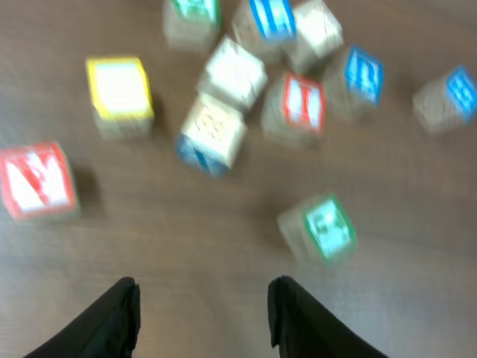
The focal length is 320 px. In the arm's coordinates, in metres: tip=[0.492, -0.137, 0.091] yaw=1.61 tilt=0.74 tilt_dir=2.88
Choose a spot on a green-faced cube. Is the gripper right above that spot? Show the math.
Green-faced cube: at (315, 225)
Spot straight below the gripper: (161, 277)
Gap right in the image: about 0.086 m
Gap up in the image: about 0.032 m
Image right, in the arm's axes = (cos(yaw), sin(yaw)) = (cos(1.61), sin(1.61)) = (-0.039, 0.999)
Image up, in the arm's axes = (-sin(yaw), cos(yaw)) = (-0.999, -0.039)
Move = gap right * image right + gap up * image up = 0.086 * (-0.039, 0.999) + 0.032 * (-0.999, -0.039) = (-0.035, 0.085) m
New position = tip + move = (0.492, -0.137) + (-0.035, 0.085) = (0.457, -0.052) m
Length of the move = sqrt((-0.035)^2 + 0.085^2) = 0.092 m
Lined up (within 0.02 m)? 0.092 >= 0.02, so no
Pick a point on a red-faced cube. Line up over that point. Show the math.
Red-faced cube: at (293, 114)
Spot straight below the gripper: (161, 277)
Gap right in the image: about 0.077 m
Gap up in the image: about 0.102 m
Image right, in the arm's axes = (cos(yaw), sin(yaw)) = (cos(1.61), sin(1.61)) = (-0.039, 0.999)
Image up, in the arm's axes = (-sin(yaw), cos(yaw)) = (-0.999, -0.039)
Move = gap right * image right + gap up * image up = 0.077 * (-0.039, 0.999) + 0.102 * (-0.999, -0.039) = (-0.105, 0.073) m
New position = tip + move = (0.492, -0.137) + (-0.105, 0.073) = (0.387, -0.064) m
Length of the move = sqrt((-0.105)^2 + 0.073^2) = 0.128 m
Lined up already (within 0.02 m)? 0.128 >= 0.02, so no
